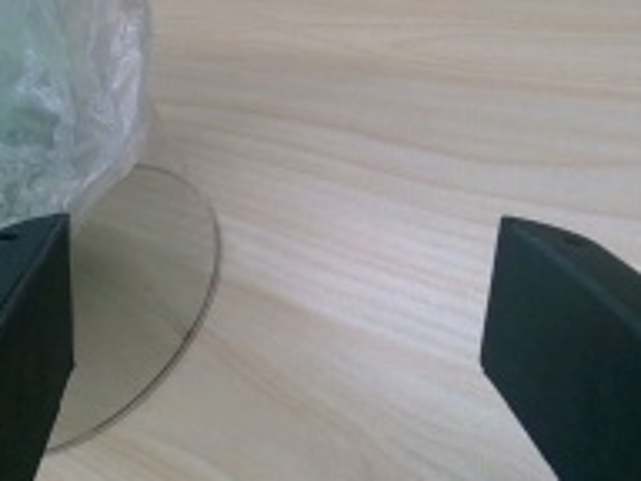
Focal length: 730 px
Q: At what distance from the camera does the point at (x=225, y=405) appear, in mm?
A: 237 mm
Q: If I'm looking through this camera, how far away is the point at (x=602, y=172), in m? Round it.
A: 0.25 m
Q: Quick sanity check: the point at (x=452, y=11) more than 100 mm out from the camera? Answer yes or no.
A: yes
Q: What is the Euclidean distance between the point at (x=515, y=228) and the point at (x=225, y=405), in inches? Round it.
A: 6 in
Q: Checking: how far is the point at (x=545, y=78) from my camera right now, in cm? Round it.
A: 28 cm
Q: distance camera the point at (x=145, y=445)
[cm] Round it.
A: 24 cm
